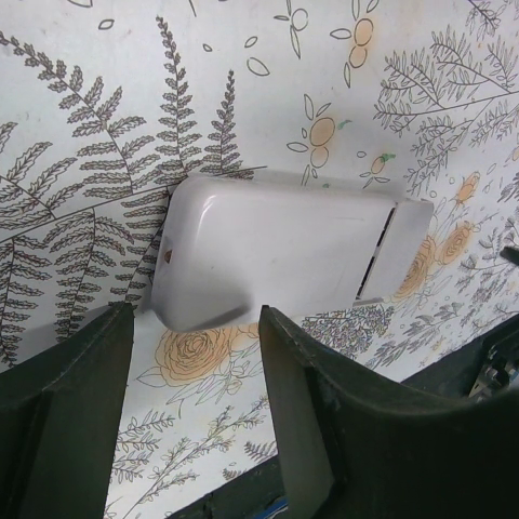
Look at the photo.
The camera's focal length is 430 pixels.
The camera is 0.118 meters above the work surface.
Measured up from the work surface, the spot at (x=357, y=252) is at 0.018 meters.
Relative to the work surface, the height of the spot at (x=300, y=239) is 0.018 meters.
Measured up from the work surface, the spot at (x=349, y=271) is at 0.018 meters.
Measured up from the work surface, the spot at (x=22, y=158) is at 0.000 meters.
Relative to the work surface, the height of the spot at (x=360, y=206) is 0.017 meters.
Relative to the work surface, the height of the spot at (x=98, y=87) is 0.000 meters.
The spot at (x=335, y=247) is 0.018 meters above the work surface.
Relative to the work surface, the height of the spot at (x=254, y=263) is 0.018 meters.
